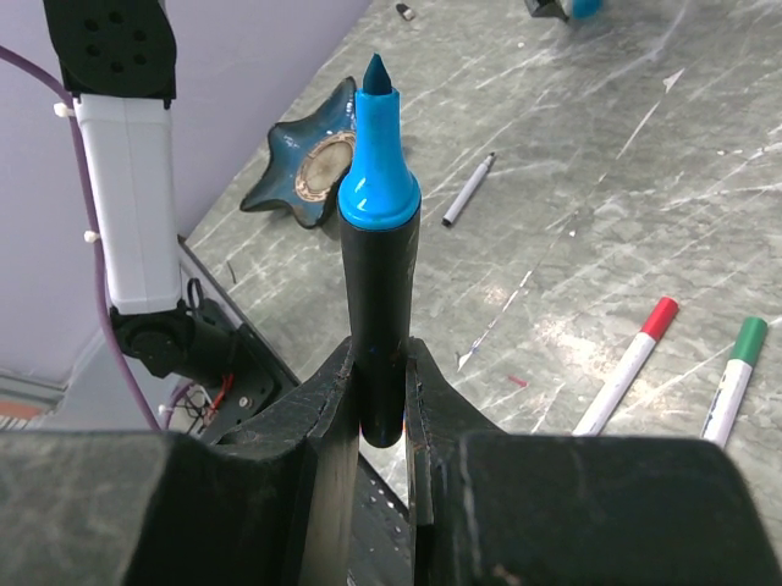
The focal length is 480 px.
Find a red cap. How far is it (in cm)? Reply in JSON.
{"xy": [666, 310], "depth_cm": 32.4}
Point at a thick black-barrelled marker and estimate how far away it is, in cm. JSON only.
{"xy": [379, 198], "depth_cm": 8.9}
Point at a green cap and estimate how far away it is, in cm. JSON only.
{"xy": [753, 332], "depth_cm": 29.5}
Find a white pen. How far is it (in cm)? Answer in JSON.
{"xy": [473, 182], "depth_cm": 46.6}
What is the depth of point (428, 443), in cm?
7.2
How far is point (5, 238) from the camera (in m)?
0.610
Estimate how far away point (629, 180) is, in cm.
38.8
